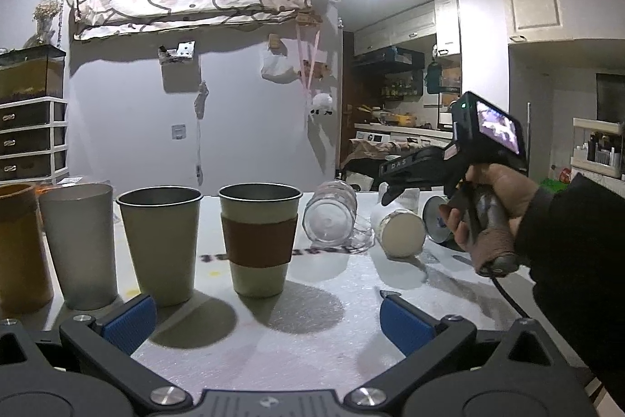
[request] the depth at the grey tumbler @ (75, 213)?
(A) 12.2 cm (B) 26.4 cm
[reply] B
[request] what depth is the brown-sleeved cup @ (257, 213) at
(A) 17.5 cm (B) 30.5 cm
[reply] B
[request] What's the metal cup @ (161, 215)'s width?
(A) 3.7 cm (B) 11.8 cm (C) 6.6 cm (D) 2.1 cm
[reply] C
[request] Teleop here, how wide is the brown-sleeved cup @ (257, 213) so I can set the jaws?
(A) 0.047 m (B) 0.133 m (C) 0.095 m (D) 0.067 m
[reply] D
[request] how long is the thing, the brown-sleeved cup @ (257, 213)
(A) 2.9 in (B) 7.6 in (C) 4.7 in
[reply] C
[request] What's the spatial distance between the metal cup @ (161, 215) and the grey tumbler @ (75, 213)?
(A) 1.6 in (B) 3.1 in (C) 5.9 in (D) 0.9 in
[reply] B
